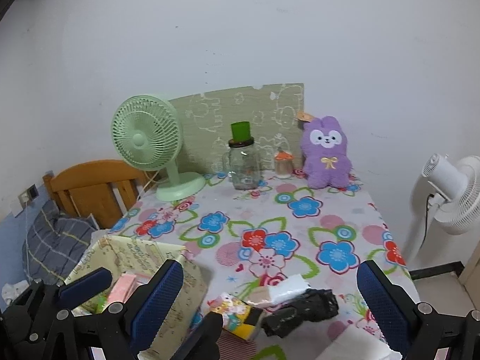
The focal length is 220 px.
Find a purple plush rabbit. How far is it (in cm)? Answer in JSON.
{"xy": [326, 153], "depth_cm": 57.0}
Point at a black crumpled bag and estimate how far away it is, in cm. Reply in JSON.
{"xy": [303, 312], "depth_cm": 25.0}
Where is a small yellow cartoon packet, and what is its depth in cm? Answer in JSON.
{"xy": [236, 315], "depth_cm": 26.4}
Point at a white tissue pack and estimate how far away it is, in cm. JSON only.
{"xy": [289, 287], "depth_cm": 30.5}
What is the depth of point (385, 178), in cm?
72.2
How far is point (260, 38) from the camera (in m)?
0.518
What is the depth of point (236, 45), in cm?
53.4
